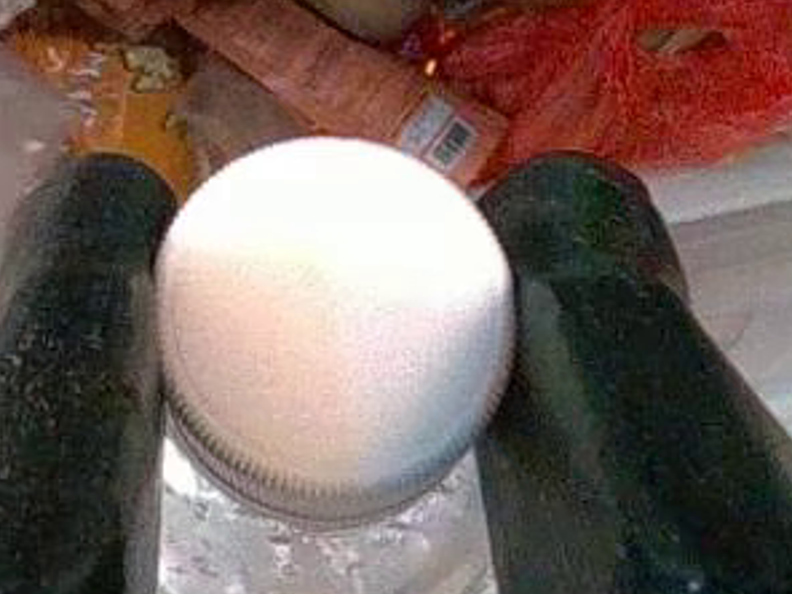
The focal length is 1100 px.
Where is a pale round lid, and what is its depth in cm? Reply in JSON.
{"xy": [333, 279], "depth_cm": 8.5}
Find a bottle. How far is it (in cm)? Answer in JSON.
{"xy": [614, 458], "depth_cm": 6.5}
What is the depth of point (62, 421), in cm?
6.5
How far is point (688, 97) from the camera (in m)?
0.42
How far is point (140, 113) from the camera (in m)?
0.43
